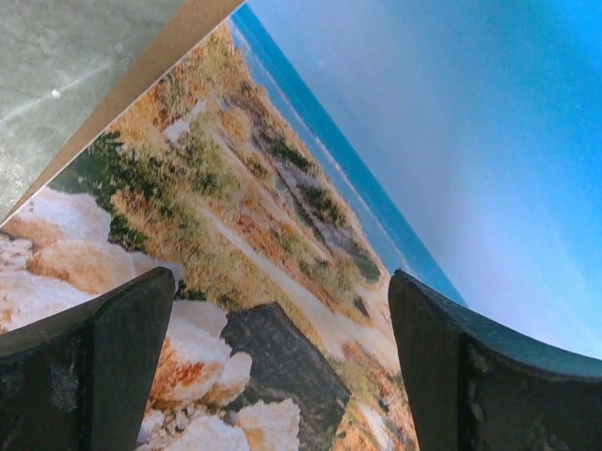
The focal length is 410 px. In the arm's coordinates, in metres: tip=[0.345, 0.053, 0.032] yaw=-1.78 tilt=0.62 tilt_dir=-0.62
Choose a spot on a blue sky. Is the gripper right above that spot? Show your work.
Blue sky: at (508, 105)
Going straight down, the gripper lands at: (268, 257)
Error right in the picture: about 0.101 m
Error up in the picture: about 0.059 m
Picture right, in the arm's axes = (cos(yaw), sin(yaw)) = (cos(-1.78), sin(-1.78)) = (-0.208, -0.978)
Picture up, in the arm's axes = (-sin(yaw), cos(yaw)) = (0.978, -0.208)
Move = error right * picture right + error up * picture up = 0.101 * (-0.208, -0.978) + 0.059 * (0.978, -0.208) = (0.037, -0.111) m
New position = tip + move = (0.345, 0.053) + (0.037, -0.111) = (0.382, -0.058) m
Distance to move = sqrt(0.037^2 + (-0.111)^2) = 0.117 m
Lined up (within 0.02 m)? 0.117 >= 0.02, so no
